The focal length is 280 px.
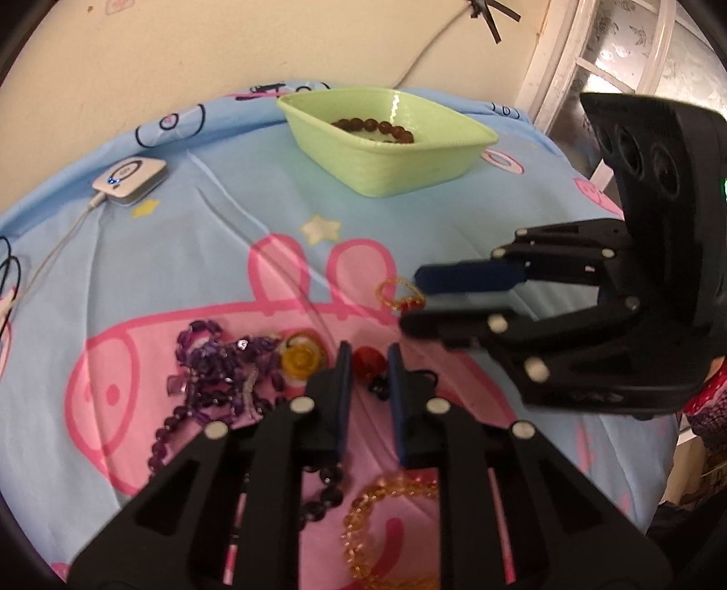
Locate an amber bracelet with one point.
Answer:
(390, 522)

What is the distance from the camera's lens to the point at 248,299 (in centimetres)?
13.9

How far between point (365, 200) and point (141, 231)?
0.573 ft

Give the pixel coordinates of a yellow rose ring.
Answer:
[299,358]

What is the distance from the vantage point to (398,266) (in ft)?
0.554

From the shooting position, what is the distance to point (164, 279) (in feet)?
0.446

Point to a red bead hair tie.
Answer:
(369, 361)

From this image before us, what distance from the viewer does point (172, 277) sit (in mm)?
138

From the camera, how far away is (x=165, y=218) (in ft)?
0.544

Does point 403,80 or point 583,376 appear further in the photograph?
point 403,80

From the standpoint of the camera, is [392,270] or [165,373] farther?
[392,270]

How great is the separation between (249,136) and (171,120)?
0.093 metres

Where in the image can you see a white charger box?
(131,176)

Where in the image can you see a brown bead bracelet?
(374,126)

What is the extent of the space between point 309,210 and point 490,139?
18.0 centimetres

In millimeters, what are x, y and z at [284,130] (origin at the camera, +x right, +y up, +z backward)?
(-92, 176, -266)

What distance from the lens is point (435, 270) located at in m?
0.146

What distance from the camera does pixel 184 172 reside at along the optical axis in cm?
20.3

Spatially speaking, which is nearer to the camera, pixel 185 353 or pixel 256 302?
pixel 185 353

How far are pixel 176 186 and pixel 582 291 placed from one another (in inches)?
14.16

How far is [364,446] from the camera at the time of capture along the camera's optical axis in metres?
0.105

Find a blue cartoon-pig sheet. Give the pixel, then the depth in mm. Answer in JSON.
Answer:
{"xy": [204, 254], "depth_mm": 152}

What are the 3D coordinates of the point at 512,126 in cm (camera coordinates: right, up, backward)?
(28.6, 31.8, -42.8)
